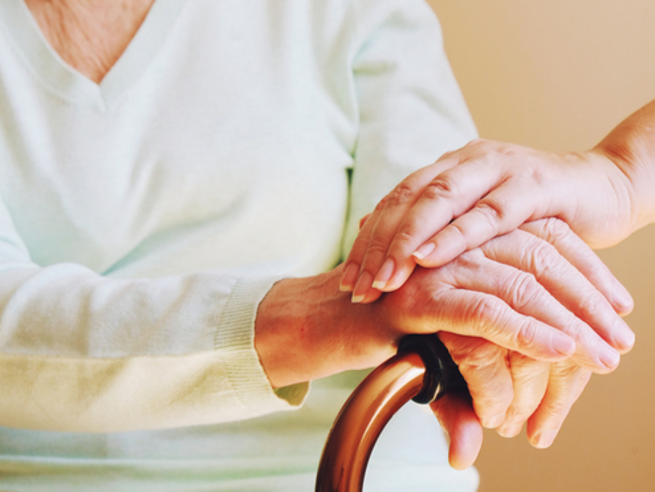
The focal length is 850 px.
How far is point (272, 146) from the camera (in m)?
0.703
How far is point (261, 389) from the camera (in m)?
0.544
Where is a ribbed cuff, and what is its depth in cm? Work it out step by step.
Position in the image: (247, 357)
Edges: (236, 283), (269, 411)
Size in pixels = sqrt((269 - 236)**2 + (411 - 283)**2) = 132 px
True size ~ 8.5 cm
Depth = focal length * true size / size in pixels = 850 * 8.5 / 132 = 54.7 cm
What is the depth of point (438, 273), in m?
0.500
